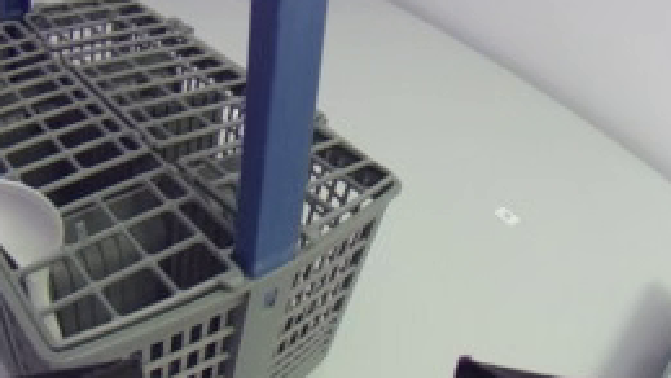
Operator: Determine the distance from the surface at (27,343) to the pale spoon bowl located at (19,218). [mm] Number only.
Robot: 35
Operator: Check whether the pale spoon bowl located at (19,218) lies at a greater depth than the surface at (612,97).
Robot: no
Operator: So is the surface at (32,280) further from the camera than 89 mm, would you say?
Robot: yes
